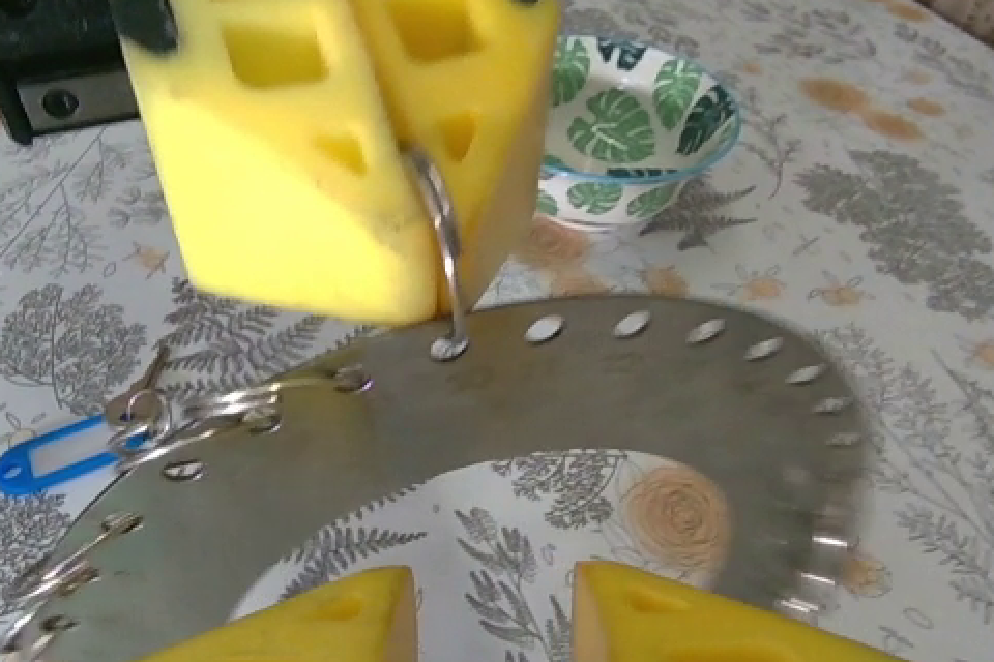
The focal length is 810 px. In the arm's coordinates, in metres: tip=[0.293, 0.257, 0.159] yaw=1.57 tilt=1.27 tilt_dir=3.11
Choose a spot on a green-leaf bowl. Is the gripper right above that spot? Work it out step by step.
Green-leaf bowl: at (634, 131)
Where the gripper would land: below the image
Gap right in the image ≈ 0.089 m
Gap up in the image ≈ 0.309 m
Image right, in the arm's axes = (cos(yaw), sin(yaw)) = (cos(1.57), sin(1.57)) = (0.001, 1.000)
Image up, in the arm's axes = (-sin(yaw), cos(yaw)) = (-1.000, 0.001)
Move = gap right × image right + gap up × image up = 0.089 × (0.001, 1.000) + 0.309 × (-1.000, 0.001) = (-0.309, 0.089) m
New position = tip + move = (0.293, 0.257) + (-0.309, 0.089) = (-0.016, 0.346) m
Length of the move = √((-0.309)² + 0.089²) = 0.322 m
Lined up (within 0.02 m)? 0.322 ≥ 0.02, so no
